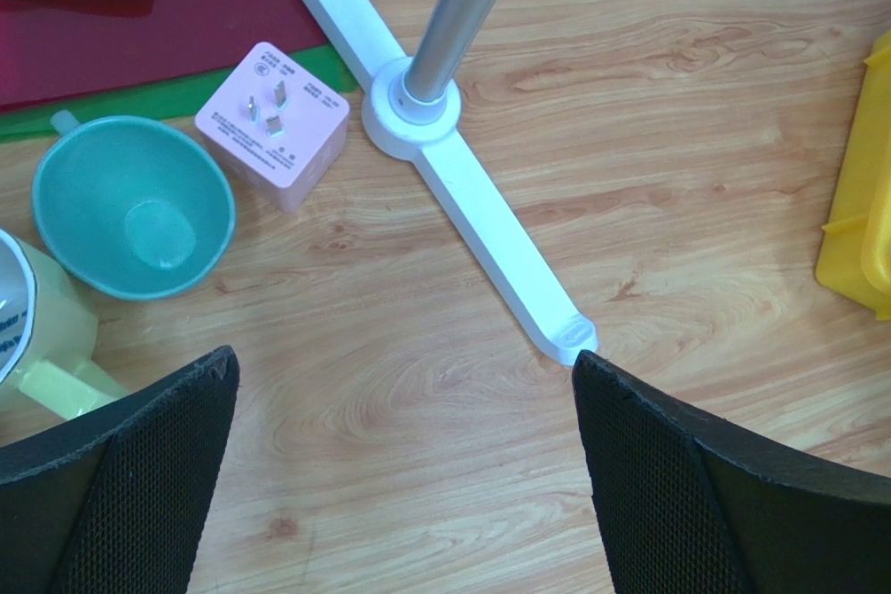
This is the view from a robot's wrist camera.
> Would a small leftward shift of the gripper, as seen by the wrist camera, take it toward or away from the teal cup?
toward
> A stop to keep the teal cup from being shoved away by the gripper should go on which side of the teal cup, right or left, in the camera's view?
left
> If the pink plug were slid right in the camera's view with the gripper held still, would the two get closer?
yes
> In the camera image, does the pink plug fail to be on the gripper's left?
no
